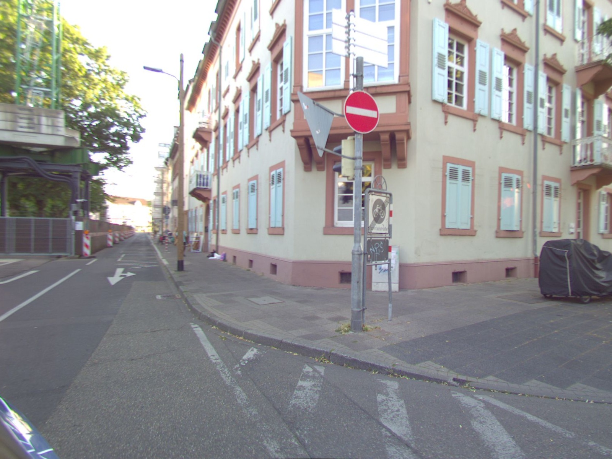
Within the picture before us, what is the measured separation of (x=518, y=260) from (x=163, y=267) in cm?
1347

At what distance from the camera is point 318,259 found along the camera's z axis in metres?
9.49

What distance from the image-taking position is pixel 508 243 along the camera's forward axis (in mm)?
11017

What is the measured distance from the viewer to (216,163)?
2144 centimetres

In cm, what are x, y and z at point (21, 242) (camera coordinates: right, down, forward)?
(-1412, 61, 1936)

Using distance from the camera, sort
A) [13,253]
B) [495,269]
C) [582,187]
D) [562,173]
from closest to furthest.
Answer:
[495,269]
[562,173]
[582,187]
[13,253]

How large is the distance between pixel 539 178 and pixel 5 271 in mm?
18482

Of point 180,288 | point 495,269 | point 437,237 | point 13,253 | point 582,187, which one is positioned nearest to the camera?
point 437,237

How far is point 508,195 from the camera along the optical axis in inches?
425

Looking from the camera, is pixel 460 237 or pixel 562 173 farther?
pixel 562 173

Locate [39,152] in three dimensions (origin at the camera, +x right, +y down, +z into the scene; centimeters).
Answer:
(-1848, -522, 2703)

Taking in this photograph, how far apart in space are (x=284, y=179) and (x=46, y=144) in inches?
815

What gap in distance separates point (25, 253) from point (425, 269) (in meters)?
19.8

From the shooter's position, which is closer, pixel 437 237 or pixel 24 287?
pixel 437 237

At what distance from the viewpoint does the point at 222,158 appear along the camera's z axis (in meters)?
19.0

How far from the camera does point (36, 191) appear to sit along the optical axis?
127ft

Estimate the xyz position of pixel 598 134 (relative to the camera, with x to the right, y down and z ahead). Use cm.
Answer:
(1109, -349, 1417)

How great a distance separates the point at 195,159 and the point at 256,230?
18.4m

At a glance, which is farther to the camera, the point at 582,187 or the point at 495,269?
the point at 582,187

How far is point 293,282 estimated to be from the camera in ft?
31.5

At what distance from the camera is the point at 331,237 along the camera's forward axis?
940 cm

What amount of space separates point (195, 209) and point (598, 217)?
24074mm

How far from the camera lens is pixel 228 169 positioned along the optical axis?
1757 cm
